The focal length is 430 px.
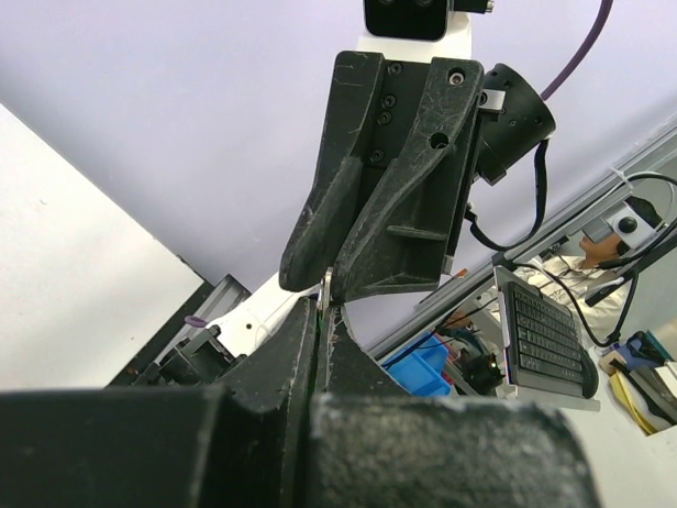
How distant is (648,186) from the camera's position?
1.922 ft

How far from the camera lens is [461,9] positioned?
0.669 feet

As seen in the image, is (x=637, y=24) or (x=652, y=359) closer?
(x=637, y=24)

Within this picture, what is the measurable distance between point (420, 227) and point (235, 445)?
16.4 centimetres

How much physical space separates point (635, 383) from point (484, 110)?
2766 millimetres

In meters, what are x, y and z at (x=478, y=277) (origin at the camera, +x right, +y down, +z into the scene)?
(0.227, 0.038, 0.700)

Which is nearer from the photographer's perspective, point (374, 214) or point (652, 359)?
point (374, 214)

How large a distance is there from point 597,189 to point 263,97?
50.5 cm

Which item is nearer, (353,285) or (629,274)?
(353,285)

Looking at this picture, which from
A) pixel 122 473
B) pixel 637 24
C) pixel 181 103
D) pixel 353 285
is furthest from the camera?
pixel 181 103

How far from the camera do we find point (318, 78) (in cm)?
63.8

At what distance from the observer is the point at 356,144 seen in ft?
0.587

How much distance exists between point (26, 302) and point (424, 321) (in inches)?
22.74

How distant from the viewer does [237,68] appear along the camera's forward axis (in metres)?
0.648

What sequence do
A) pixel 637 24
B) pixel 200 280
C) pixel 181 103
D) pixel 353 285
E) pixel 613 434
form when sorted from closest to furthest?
pixel 353 285
pixel 637 24
pixel 181 103
pixel 200 280
pixel 613 434

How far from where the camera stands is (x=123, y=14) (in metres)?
0.638

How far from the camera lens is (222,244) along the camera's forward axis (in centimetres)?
78.2

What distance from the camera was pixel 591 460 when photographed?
2.193 metres

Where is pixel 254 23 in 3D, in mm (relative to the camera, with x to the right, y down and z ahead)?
(-121, -330, 617)

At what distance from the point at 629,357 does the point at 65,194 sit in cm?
290.1

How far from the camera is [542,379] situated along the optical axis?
2.074 feet

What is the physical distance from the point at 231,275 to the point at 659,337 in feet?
8.770

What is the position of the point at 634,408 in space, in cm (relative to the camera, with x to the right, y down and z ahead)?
(155.8, 81.2, 224.6)
